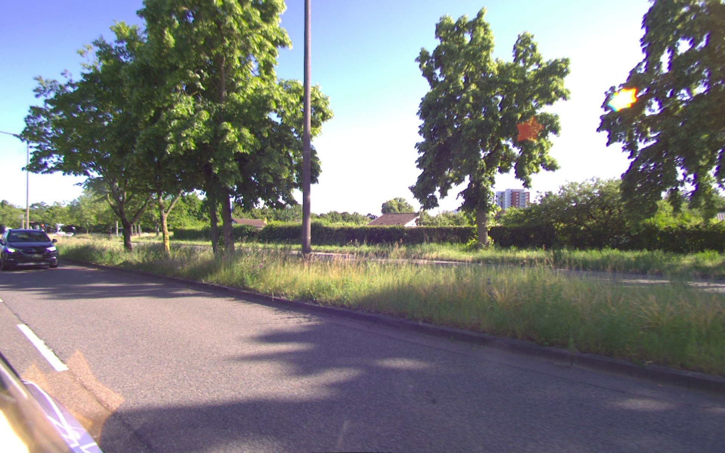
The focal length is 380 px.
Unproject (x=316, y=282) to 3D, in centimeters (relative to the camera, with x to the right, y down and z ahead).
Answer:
(-89, 123, 837)

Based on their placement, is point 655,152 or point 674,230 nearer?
point 655,152

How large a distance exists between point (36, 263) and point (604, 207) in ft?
106

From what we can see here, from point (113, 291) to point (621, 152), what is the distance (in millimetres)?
22142

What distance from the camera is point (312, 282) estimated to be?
27.6 feet

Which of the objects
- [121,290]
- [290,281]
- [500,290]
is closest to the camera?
[500,290]

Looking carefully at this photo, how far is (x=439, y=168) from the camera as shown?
2341 cm

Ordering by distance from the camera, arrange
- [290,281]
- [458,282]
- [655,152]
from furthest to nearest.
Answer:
[655,152]
[290,281]
[458,282]

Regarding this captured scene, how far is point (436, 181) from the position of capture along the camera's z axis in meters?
24.5

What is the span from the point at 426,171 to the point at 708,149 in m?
13.0

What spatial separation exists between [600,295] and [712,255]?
53.1ft

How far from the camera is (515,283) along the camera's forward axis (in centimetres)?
660

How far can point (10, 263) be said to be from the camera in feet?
51.4

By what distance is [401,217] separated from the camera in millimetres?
39128

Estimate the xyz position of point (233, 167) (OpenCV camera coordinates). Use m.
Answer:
(-3.59, -1.64, 10.99)

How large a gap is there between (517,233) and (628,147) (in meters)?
9.70

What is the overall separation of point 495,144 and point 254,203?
16479 millimetres

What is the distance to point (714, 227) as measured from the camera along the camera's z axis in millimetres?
20724

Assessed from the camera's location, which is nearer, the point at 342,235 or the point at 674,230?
the point at 674,230

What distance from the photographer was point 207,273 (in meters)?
10.6

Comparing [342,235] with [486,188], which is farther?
[342,235]

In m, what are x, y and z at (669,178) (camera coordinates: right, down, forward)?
(12.54, -1.82, 15.11)

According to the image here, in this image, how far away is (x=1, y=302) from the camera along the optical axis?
27.6 ft
